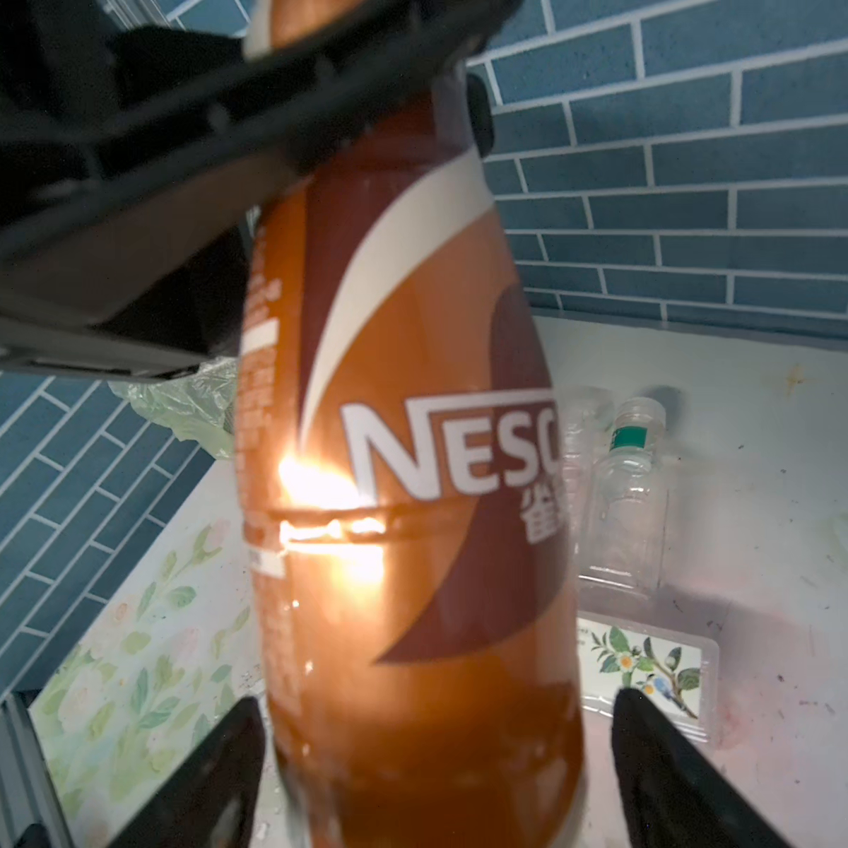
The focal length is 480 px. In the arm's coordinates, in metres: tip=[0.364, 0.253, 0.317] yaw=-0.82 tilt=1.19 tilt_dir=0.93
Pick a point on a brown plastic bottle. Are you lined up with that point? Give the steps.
Brown plastic bottle: at (405, 514)
Spot straight below the gripper: (427, 718)
Gap right in the picture ≈ 0.016 m (as if seen from straight overhead; perspective puts the point's pixel left of the landing spot)
Gap up in the picture ≈ 0.015 m
Picture right, in the arm's axes = (cos(yaw), sin(yaw)) = (cos(-0.82), sin(-0.82)) = (0.682, -0.731)
Picture up, in the arm's axes = (-sin(yaw), cos(yaw)) = (0.731, 0.682)
Move = gap right × picture right + gap up × picture up = 0.016 × (0.682, -0.731) + 0.015 × (0.731, 0.682) = (0.022, -0.001) m
Target = tip + move = (0.364, 0.253) + (0.022, -0.001) = (0.386, 0.252) m
Length of the move = √(0.022² + (-0.001)²) = 0.022 m
Lined up (within 0.02 m)? 0.022 ≥ 0.02, so no
